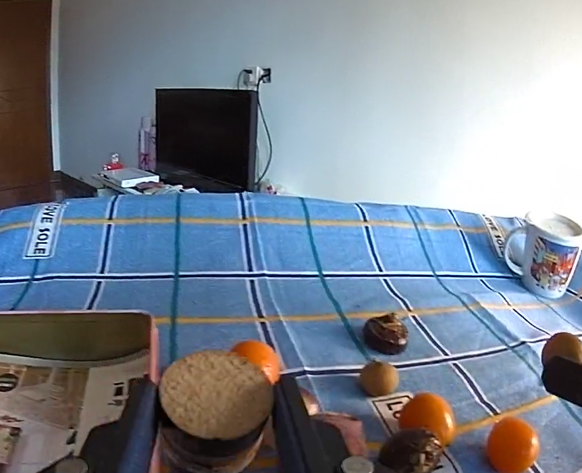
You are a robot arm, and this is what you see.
Q: Point (114, 176) or point (400, 383), which one's closer?
A: point (400, 383)
Q: Is point (202, 94) nearer to the point the photo was taken from than point (381, 345)? (Y/N)
A: N
Q: What distance separates point (281, 397) from the camera? [inches] Digits only.
A: 4.1
Q: If you stretched a string from point (381, 345) straight to point (423, 307), how long would it be? [inches] Digits only.
A: 4.3
